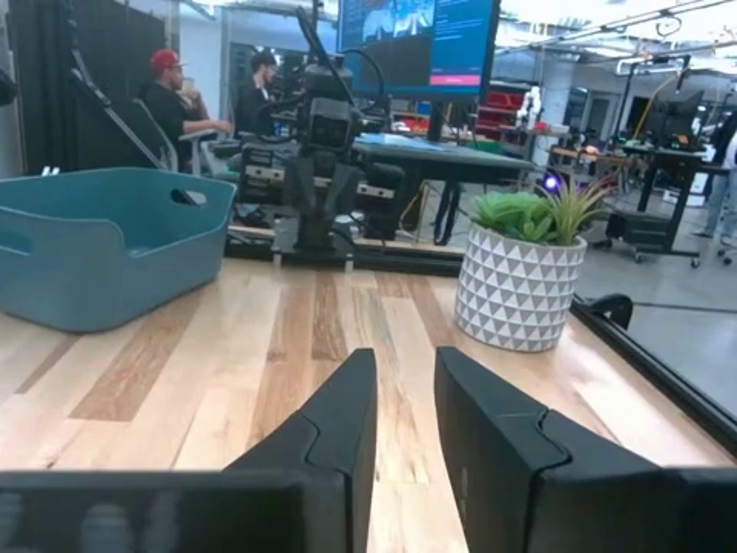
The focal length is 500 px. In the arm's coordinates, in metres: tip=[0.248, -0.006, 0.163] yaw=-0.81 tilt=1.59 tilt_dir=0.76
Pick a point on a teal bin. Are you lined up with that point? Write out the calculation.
Teal bin: at (95, 245)
Where the gripper would land if lowered vertically: below the image
Error right in the image ≈ -0.230 m
Error up in the image ≈ 0.331 m
Image right, in the arm's axes = (cos(yaw), sin(yaw)) = (cos(-0.81), sin(-0.81)) = (0.689, -0.724)
Image up, in the arm's axes = (-sin(yaw), cos(yaw)) = (0.724, 0.689)
Move = error right * image right + error up * image up = -0.230 * (0.689, -0.724) + 0.331 * (0.724, 0.689) = (0.081, 0.395) m
New position = tip + move = (0.248, -0.006) + (0.081, 0.395) = (0.329, 0.389) m
Length of the move = sqrt(0.081^2 + 0.395^2) = 0.403 m
Lined up (within 0.02 m)? 0.403 >= 0.02, so no
